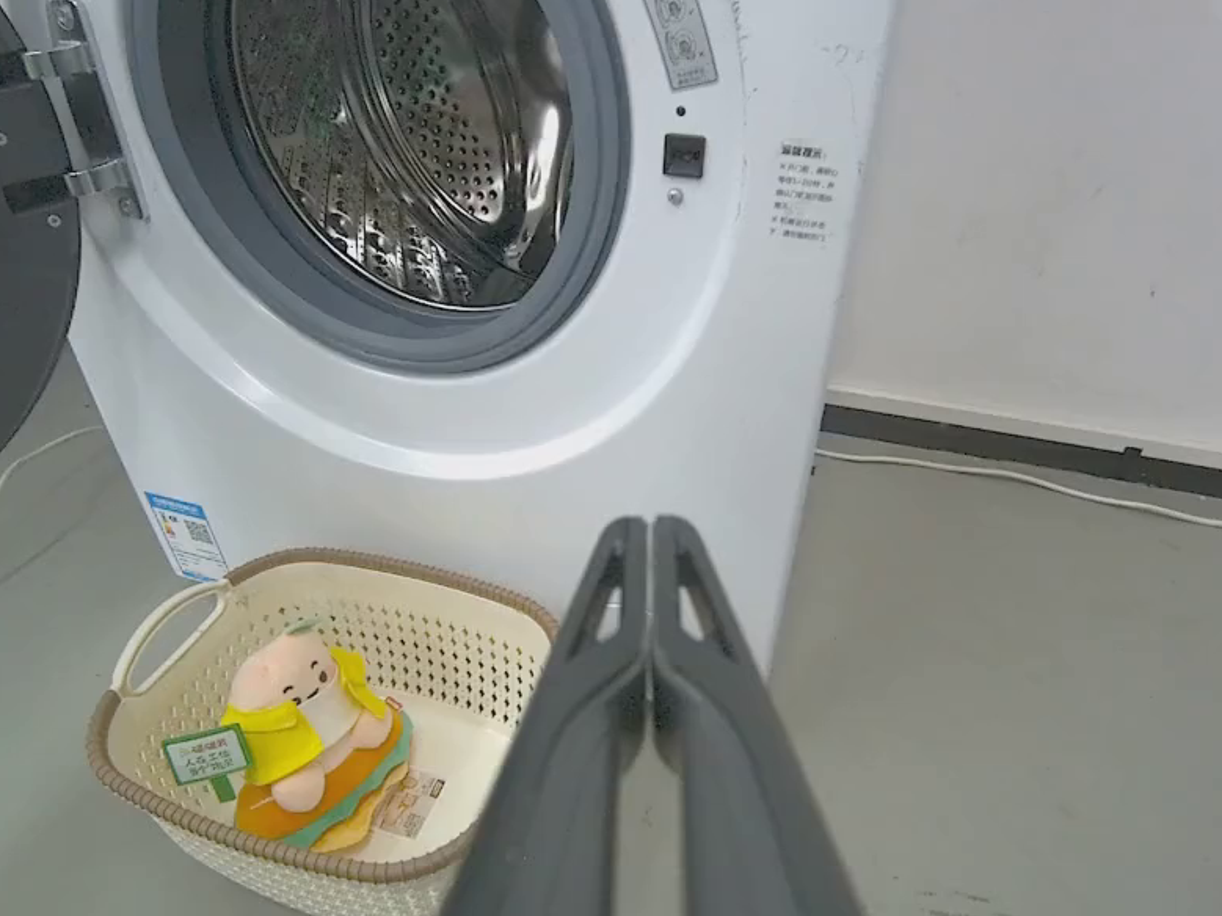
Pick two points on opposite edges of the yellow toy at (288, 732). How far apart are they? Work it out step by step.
Actual size ~ 13.6 cm
Edge pixels: (229, 696), (385, 791)
Apparent size = sqrt((385 - 229)**2 + (791 - 696)**2) = 183 px
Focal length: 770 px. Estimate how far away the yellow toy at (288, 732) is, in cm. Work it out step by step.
Depth = focal length * actual size / apparent size = 770 * 13.6 / 183 = 57.2 cm
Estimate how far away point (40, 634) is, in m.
0.776
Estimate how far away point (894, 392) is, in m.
1.021
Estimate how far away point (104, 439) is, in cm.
106.9
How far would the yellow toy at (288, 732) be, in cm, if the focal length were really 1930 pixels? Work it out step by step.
Depth = focal length * actual size / apparent size = 1930 * 13.6 / 183 = 143.4 cm
